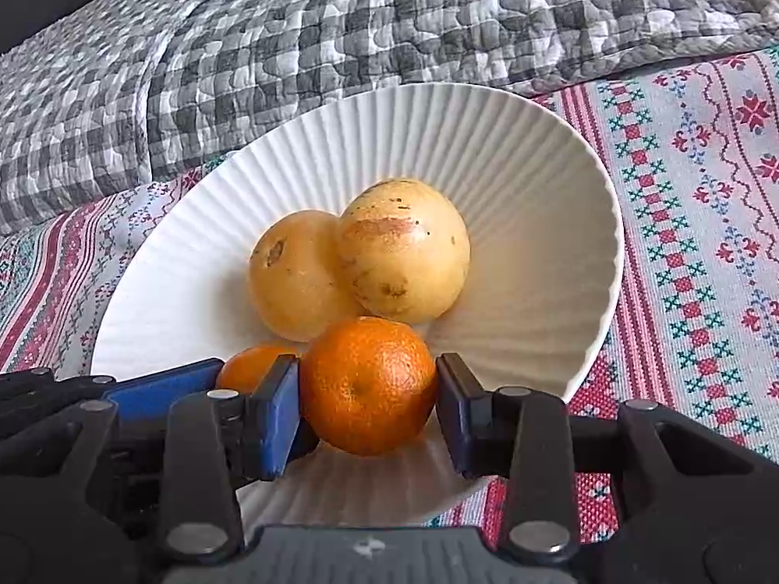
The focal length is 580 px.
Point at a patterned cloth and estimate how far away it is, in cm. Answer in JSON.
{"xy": [763, 250], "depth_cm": 17.6}
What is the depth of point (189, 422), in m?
0.08
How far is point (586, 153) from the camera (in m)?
0.19
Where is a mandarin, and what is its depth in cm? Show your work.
Pixel: (369, 384)
Edges: (366, 317), (371, 456)
Apparent span = √((371 − 366)² + (456 − 317)²) = 139 px
Actual span ≈ 3.3 cm
Distance = focal length × actual span / apparent span = 580 × 3.3 / 139 = 13.8 cm
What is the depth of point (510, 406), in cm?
10.1
